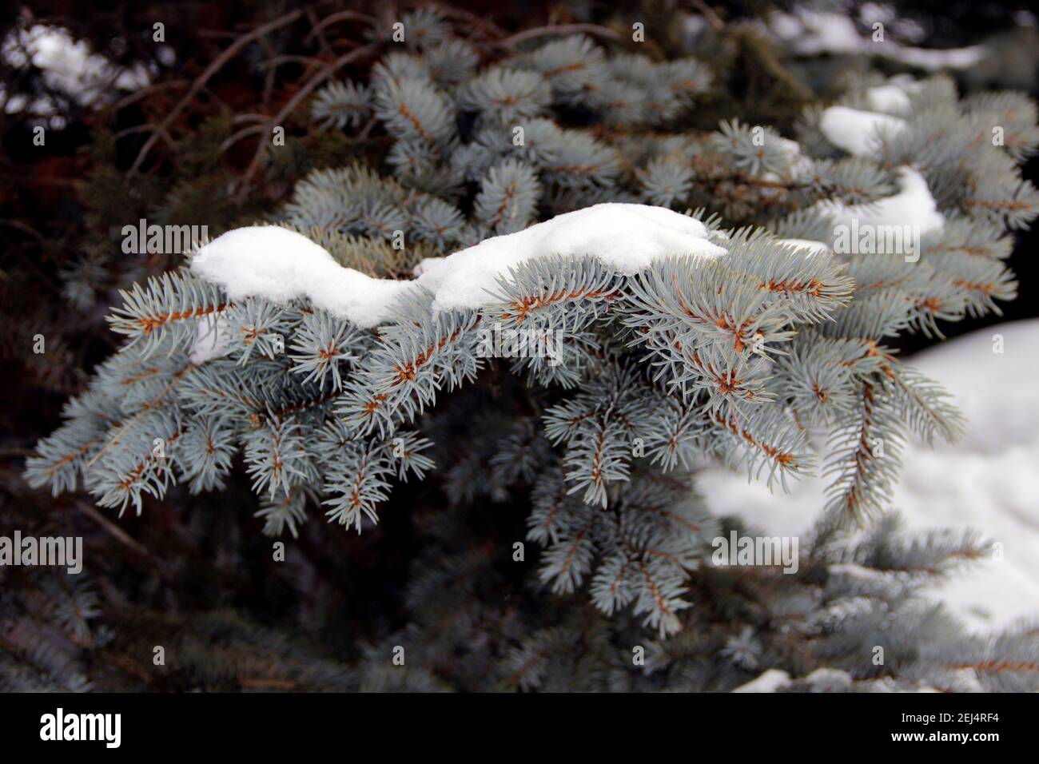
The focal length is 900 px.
1. Tell me the distance from the viewpoint to point (356, 316).
0.579 m.
2. The snow cap on branch at (449, 275) — depth?
0.573 m.
3. Pick the farther one: the brown twig at (205, 78) or point (495, 133).
The brown twig at (205, 78).
